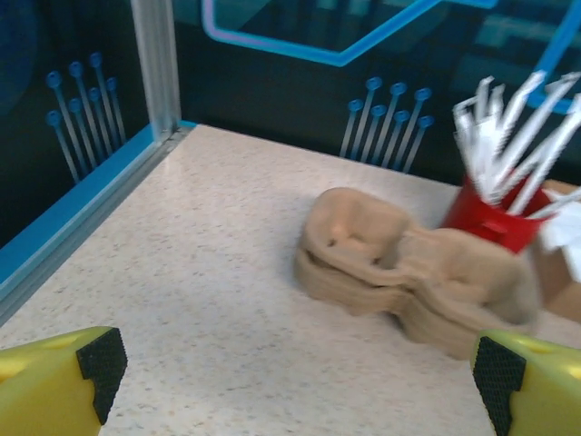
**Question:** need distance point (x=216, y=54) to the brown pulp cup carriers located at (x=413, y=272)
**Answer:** 45.3 centimeters

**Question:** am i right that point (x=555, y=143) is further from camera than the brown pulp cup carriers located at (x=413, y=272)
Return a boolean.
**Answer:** True

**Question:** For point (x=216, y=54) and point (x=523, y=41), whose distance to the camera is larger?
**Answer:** Point (x=216, y=54)

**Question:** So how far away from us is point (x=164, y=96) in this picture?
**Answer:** 59.7 centimeters

